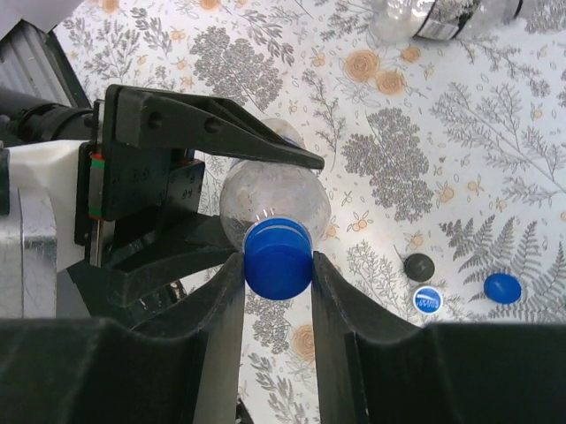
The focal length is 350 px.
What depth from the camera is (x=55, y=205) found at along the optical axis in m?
0.143

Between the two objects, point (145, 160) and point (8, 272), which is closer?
point (8, 272)

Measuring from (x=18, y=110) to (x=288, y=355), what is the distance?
1.106 feet

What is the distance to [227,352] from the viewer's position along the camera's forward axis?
0.279 feet

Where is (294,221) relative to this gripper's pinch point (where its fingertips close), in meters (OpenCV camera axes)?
(0.007, -0.017, 0.009)

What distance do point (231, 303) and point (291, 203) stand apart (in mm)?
97

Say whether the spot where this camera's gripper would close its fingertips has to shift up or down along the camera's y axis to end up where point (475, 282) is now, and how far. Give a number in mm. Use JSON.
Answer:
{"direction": "down", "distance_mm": 49}

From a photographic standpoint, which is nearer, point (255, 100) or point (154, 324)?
point (154, 324)

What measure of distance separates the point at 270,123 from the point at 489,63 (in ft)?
0.823

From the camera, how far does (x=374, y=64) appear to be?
1.325ft

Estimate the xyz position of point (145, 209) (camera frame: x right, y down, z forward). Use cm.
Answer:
(-7.9, -0.3, 19.8)

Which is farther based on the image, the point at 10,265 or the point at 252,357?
the point at 252,357

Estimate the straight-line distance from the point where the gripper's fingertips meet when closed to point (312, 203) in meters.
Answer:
0.053

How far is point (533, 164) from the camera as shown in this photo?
1.143ft

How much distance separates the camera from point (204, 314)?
0.082m

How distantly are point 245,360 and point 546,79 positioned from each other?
44.7cm

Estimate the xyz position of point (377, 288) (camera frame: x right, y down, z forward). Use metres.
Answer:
(0.102, 0.079, 0.378)

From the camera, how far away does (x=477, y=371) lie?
1.24 inches

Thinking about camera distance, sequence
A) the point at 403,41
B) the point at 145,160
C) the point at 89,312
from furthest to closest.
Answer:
the point at 89,312, the point at 403,41, the point at 145,160

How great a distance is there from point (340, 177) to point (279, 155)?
215mm

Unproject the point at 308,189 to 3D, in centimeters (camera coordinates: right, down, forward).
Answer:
(1.4, -1.5, 19.4)

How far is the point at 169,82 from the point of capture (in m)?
0.481

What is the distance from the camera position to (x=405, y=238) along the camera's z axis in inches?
14.76

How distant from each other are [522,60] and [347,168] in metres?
0.212

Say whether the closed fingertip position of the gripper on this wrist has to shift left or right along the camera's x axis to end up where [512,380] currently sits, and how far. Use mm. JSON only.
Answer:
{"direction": "right", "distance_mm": 22}

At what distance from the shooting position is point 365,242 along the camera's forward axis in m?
0.386

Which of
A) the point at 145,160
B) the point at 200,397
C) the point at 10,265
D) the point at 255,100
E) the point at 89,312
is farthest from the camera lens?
the point at 89,312
